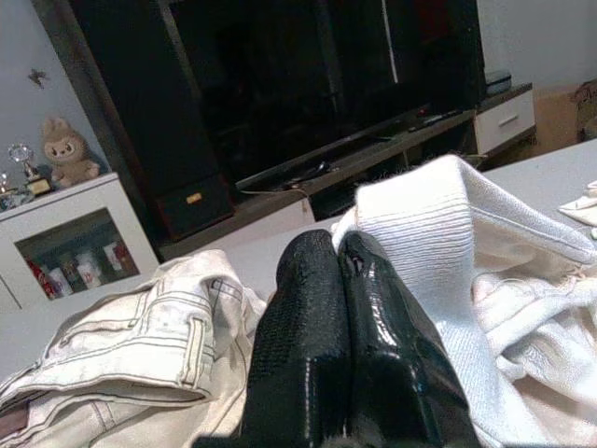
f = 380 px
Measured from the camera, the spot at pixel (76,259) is 117.8 cm away.
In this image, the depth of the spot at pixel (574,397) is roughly 14.7 cm.
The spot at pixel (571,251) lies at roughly 15.5 cm from the camera.
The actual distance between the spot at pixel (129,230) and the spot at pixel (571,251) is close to 120.5 cm.
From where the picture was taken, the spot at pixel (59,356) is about 32.5 cm away.
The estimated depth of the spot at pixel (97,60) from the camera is 110.5 cm.
